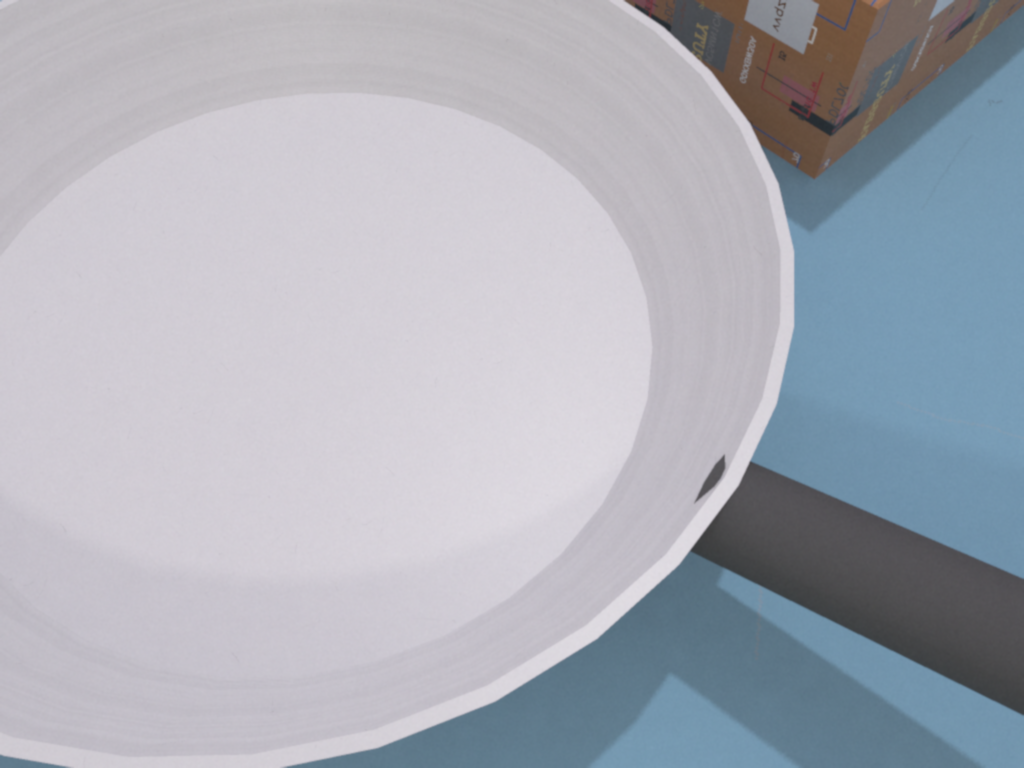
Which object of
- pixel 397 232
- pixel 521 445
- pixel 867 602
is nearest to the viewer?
pixel 867 602

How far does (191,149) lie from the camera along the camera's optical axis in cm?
28.9

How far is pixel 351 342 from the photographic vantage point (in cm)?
25.1

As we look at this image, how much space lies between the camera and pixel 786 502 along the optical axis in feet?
0.59

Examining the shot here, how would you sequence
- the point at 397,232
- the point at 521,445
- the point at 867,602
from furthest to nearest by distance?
the point at 397,232 → the point at 521,445 → the point at 867,602

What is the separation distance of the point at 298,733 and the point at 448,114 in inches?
7.81

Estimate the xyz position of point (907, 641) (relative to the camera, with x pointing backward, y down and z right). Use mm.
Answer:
(-168, 46, 70)

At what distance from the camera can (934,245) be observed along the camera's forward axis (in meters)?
0.27

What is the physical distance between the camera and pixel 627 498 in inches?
8.48

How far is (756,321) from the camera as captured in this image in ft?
0.69

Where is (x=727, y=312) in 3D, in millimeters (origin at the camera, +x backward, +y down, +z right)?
(-224, -17, 51)

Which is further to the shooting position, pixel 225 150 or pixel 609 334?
pixel 225 150

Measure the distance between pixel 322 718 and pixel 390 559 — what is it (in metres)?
0.05

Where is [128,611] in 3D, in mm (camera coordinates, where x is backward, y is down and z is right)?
(-212, 51, -86)

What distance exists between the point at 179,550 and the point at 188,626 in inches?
0.74

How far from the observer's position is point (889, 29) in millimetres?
251

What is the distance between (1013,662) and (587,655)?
0.09 metres

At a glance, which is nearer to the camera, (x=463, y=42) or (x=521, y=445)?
(x=521, y=445)

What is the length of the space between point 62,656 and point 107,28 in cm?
18.2

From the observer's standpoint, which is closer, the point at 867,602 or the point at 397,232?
the point at 867,602

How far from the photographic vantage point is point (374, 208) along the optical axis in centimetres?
27.6

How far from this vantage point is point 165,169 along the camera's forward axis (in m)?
0.28

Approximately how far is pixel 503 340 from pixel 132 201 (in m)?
0.12
